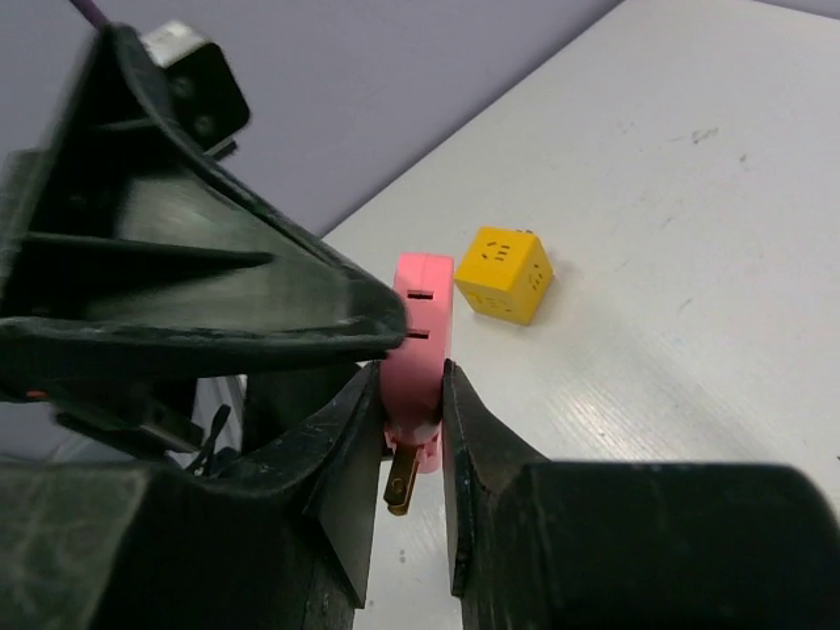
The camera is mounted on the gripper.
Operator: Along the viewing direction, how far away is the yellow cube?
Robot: 0.426 m
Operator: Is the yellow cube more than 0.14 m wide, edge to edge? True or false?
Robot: false
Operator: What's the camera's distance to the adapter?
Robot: 0.137 m
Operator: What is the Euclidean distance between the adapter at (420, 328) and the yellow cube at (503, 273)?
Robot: 0.297 m
